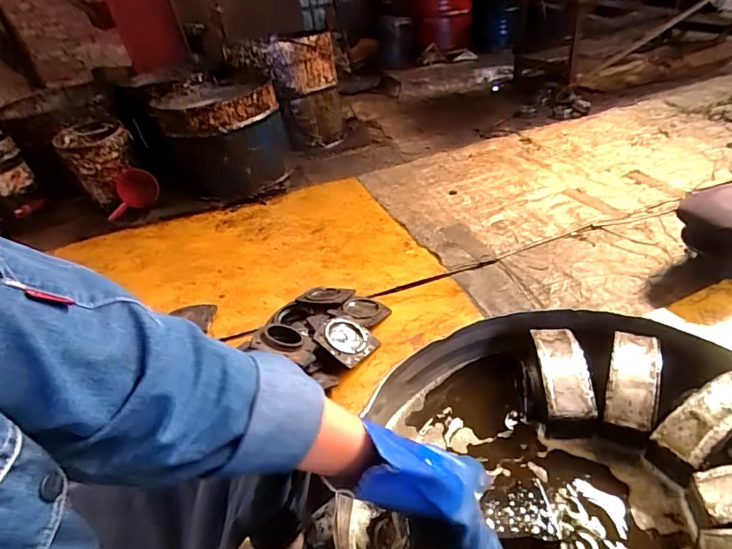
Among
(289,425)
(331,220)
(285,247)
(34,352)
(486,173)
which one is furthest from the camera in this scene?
(486,173)

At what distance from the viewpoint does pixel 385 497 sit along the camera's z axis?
0.406 m

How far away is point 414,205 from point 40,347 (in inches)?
88.79

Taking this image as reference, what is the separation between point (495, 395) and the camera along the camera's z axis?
0.716 metres

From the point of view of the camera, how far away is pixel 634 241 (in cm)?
168.1

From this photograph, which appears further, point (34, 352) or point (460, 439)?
point (460, 439)

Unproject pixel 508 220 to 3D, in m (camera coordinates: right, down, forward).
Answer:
(0.658, -0.243, 2.059)

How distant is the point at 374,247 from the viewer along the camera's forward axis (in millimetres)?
2023

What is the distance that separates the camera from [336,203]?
102.85 inches

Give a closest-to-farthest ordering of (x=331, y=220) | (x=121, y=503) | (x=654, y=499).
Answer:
(x=121, y=503) → (x=654, y=499) → (x=331, y=220)

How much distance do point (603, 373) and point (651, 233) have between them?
4.677 feet

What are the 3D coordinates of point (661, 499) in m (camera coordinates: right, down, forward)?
(0.359, 0.272, 0.504)

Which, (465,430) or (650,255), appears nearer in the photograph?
(465,430)

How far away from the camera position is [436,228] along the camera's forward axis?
81.11 inches

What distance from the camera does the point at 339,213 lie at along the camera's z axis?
8.162 feet

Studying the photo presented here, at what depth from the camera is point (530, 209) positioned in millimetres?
2126

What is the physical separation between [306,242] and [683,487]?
1.866 metres

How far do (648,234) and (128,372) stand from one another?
75.47 inches

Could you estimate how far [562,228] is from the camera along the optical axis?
188.4 centimetres

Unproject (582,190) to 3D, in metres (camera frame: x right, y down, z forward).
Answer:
(1.090, -0.419, 2.238)

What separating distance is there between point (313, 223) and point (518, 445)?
1.951 m

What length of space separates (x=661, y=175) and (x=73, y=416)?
8.913 feet

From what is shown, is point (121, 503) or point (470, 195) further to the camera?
point (470, 195)
